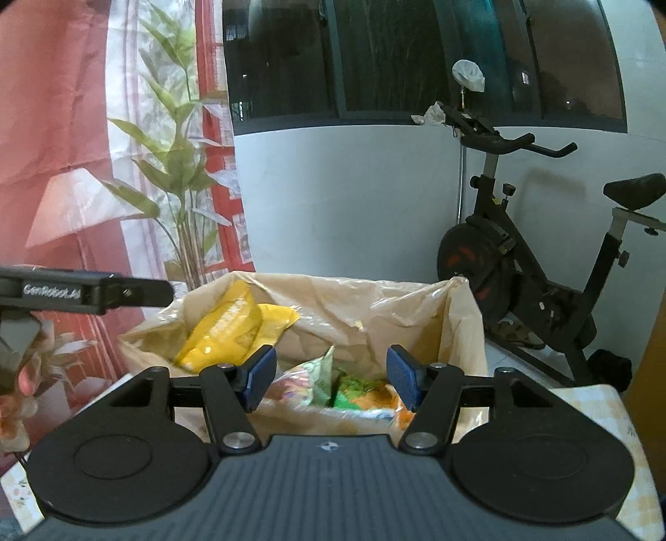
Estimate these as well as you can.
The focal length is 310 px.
distance from camera to point (x=423, y=128)? Roughly is fine. Use a full sentence.
Answer: Relative to the camera, point (x=423, y=128) sits at a depth of 1.35 metres.
distance from camera to point (x=525, y=306)? Roughly is fine. Use a full sentence.
Answer: Relative to the camera, point (x=525, y=306) sits at a depth of 1.04 metres.
distance from camera to point (x=225, y=289)? Roughly is fine. Use a full sentence.
Answer: Relative to the camera, point (x=225, y=289) sits at a depth of 0.37 metres.
